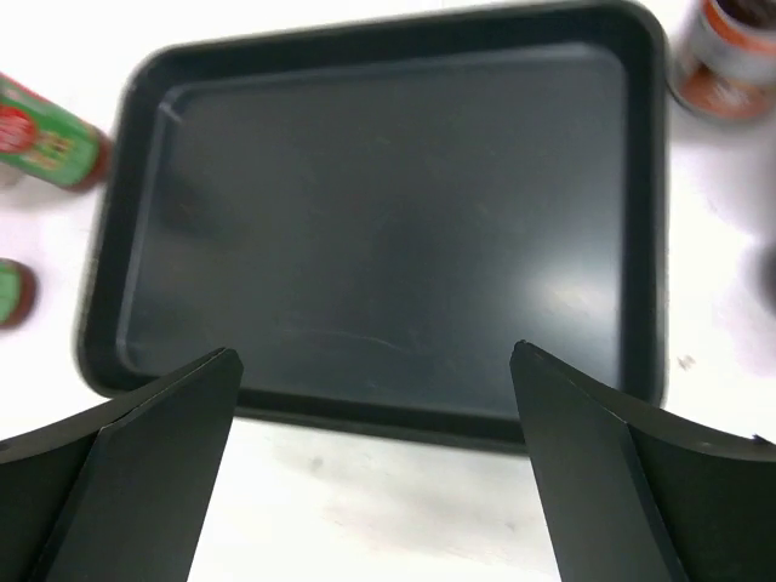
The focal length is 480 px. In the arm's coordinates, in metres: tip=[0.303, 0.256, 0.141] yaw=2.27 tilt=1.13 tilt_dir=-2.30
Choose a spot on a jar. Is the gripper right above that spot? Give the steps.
Jar: at (728, 55)
Spot straight below the gripper: (445, 379)
Gap right in the picture ~ 0.138 m
Gap up in the picture ~ 0.128 m
Picture right, in the arm's axes = (cos(yaw), sin(yaw)) = (cos(2.27), sin(2.27)) = (-0.644, 0.765)
Picture up, in the arm's axes = (-sin(yaw), cos(yaw)) = (-0.765, -0.644)
Move = gap right * picture right + gap up * picture up = 0.138 * (-0.644, 0.765) + 0.128 * (-0.765, -0.644) = (-0.187, 0.023) m
Goal = tip + move = (0.303, 0.256) + (-0.187, 0.023) = (0.116, 0.279) m
Length of the move = sqrt((-0.187)**2 + 0.023**2) = 0.188 m
Lined up (within 0.02 m)? 0.188 >= 0.02, so no
